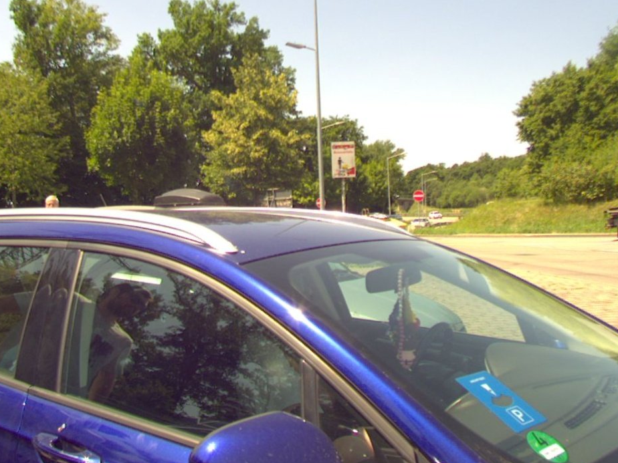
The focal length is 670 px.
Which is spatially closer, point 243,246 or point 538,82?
point 243,246

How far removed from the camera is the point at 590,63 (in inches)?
2048

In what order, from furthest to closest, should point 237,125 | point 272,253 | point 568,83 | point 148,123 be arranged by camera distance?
point 568,83 → point 148,123 → point 237,125 → point 272,253

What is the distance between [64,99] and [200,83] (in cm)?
2658

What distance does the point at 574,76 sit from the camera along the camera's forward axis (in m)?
49.6

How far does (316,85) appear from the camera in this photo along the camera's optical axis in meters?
27.2

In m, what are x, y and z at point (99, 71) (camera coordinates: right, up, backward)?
(-18.01, 13.26, -54.78)

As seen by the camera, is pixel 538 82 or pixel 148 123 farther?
pixel 538 82

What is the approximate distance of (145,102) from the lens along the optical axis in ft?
112

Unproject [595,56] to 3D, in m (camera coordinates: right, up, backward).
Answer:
(20.74, 12.62, -52.09)

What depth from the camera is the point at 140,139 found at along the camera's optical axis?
3403 centimetres

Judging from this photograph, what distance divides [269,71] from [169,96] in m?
12.7

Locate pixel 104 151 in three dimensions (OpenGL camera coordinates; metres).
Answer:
(-10.65, 3.98, -33.31)

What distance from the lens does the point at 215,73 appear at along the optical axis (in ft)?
231

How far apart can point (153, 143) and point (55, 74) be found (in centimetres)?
1396

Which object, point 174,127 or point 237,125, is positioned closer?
point 237,125

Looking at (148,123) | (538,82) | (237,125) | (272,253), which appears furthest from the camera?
(538,82)

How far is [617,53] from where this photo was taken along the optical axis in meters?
51.9

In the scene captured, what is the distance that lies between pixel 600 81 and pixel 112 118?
34514 mm

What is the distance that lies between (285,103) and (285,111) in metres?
0.54

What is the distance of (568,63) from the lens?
50642mm

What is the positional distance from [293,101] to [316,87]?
3304 mm

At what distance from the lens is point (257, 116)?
23515 mm
